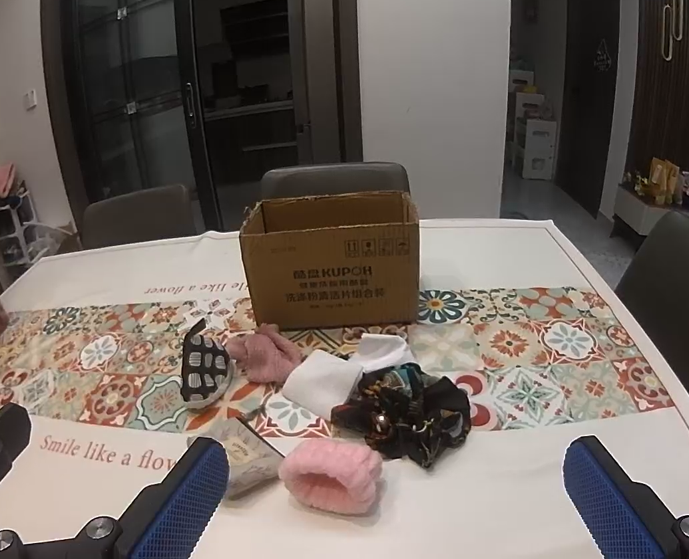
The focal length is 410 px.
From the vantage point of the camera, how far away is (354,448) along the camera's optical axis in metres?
0.342

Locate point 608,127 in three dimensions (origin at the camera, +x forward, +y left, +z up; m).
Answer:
(2.383, -1.851, 1.169)

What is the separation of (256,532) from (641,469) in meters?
0.396

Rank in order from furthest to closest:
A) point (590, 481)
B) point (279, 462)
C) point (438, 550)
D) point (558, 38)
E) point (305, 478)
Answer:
point (558, 38) → point (279, 462) → point (305, 478) → point (438, 550) → point (590, 481)

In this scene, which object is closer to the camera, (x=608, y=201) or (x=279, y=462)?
(x=279, y=462)

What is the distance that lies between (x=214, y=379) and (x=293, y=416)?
0.114 m

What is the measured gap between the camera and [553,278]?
0.647 m

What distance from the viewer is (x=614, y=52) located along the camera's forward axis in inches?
83.92

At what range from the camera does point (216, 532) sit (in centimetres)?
32.0

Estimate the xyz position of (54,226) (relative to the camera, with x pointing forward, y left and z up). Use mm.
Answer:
(1875, 1635, 338)

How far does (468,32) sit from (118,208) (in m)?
1.360

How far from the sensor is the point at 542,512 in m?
0.300

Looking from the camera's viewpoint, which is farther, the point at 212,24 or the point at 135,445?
the point at 212,24

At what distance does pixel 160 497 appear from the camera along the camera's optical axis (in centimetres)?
7.8

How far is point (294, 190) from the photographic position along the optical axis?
977 mm

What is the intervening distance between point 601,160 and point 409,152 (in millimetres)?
1907

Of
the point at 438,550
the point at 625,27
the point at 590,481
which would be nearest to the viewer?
the point at 590,481

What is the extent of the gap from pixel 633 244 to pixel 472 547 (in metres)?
2.668

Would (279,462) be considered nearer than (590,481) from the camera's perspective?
No

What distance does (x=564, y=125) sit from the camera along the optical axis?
3.158m

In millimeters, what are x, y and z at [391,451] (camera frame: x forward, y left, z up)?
(381, -44, -171)

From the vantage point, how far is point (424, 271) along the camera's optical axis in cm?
69.9

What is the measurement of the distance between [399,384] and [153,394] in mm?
330
